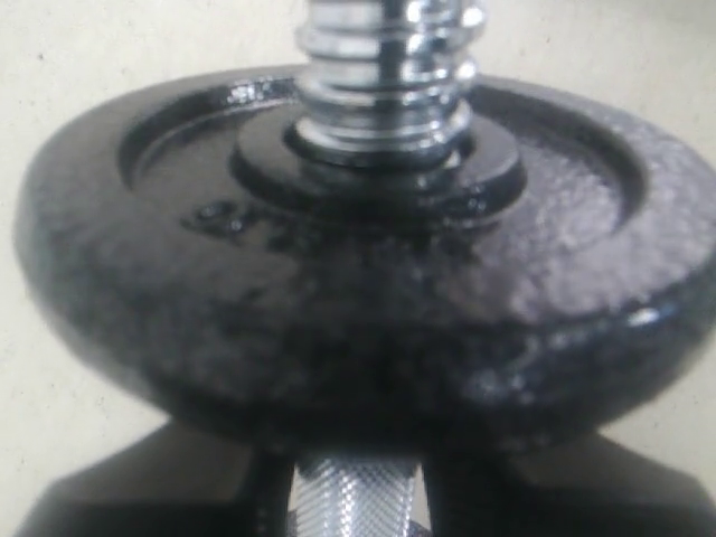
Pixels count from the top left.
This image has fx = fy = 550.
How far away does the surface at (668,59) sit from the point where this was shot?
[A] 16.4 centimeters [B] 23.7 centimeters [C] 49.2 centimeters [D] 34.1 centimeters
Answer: B
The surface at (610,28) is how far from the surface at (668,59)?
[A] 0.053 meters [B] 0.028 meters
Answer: B
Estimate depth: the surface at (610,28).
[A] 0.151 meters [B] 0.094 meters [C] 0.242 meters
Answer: C
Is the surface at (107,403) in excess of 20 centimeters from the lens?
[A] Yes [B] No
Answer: A
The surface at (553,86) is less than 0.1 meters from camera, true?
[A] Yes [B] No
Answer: B
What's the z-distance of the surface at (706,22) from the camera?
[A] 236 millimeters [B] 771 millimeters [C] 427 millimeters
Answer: A
